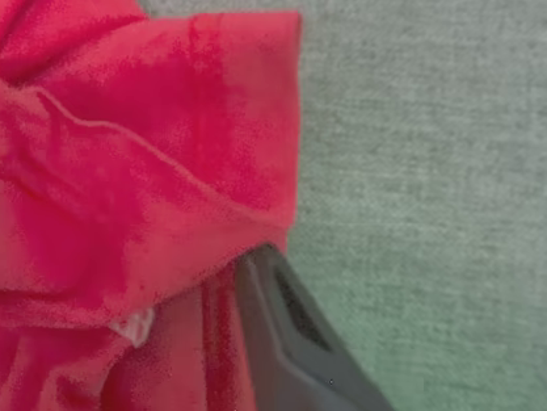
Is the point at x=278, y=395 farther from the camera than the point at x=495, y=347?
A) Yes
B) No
B)
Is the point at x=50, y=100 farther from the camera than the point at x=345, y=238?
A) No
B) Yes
A)
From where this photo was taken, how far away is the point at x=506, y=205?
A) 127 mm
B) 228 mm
A)
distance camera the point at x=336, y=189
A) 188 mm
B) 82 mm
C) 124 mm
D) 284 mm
C)
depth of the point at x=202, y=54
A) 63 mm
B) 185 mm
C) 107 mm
C)
